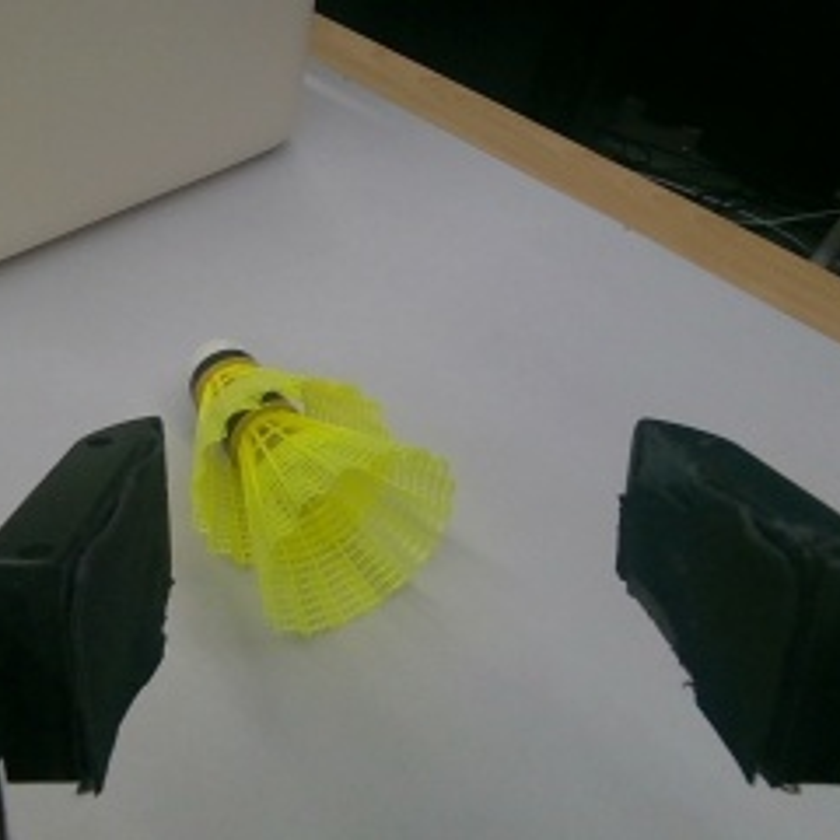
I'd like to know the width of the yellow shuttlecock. About 83 millimeters.
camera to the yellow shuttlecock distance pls 210 millimeters or so.
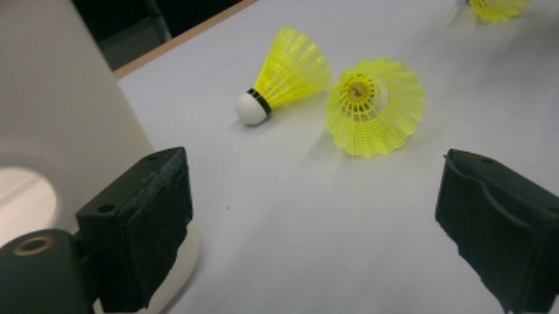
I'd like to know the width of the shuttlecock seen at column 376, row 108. About 61 millimeters.
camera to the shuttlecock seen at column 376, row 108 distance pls 226 millimeters or so.
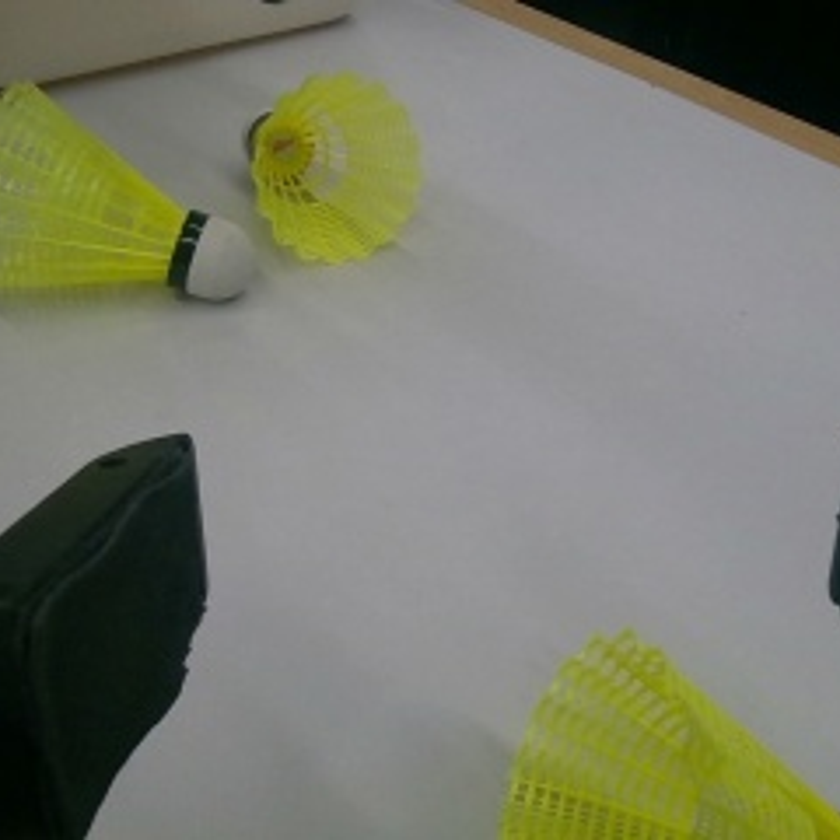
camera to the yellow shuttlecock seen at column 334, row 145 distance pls 284 millimeters or so.
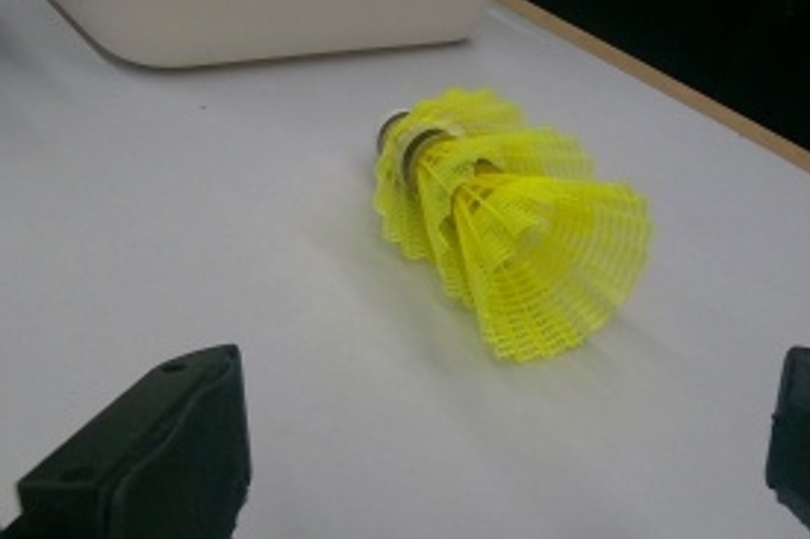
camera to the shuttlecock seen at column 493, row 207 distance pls 200 millimeters or so.
